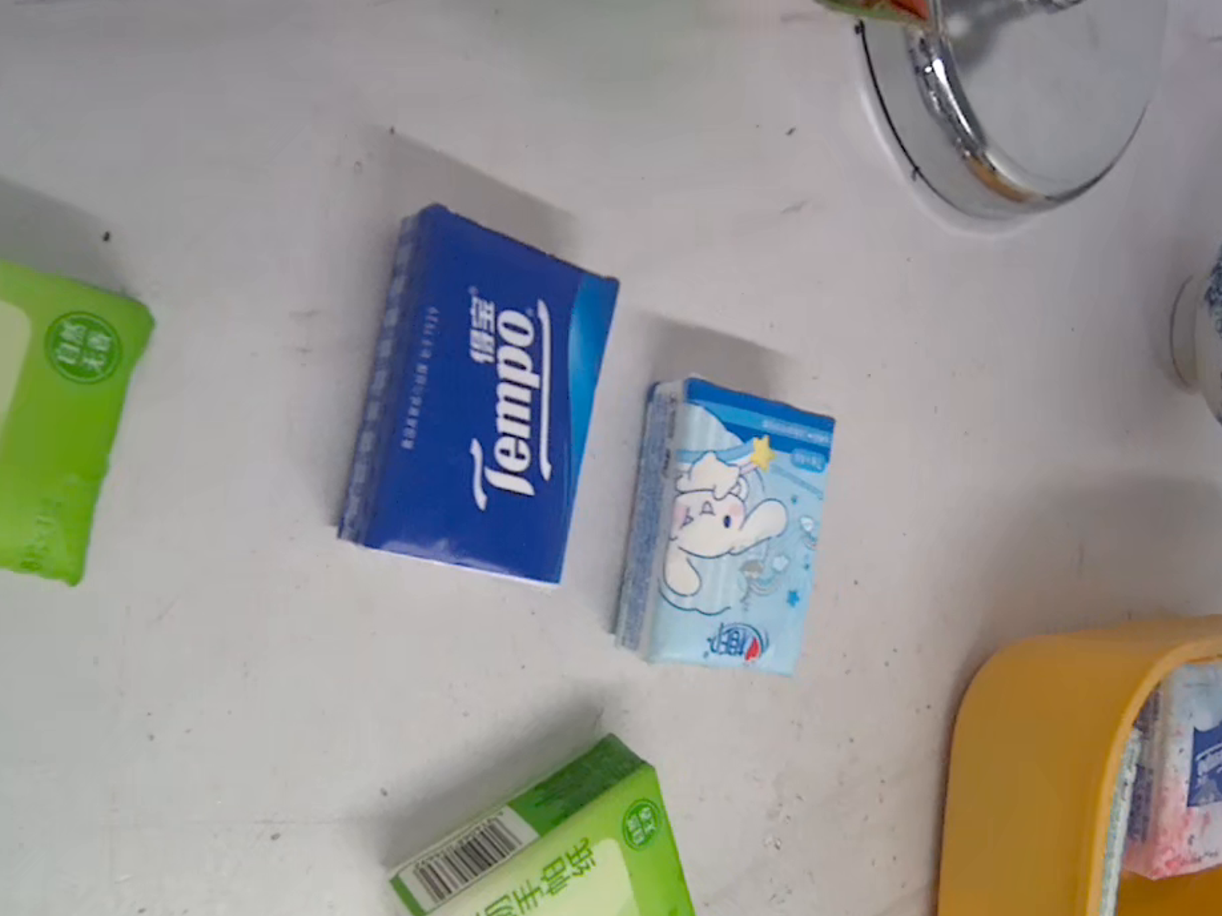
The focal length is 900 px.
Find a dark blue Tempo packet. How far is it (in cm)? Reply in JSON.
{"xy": [495, 321], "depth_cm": 20.4}
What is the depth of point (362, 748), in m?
0.228
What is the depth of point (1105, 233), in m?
0.367
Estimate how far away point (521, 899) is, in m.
0.221
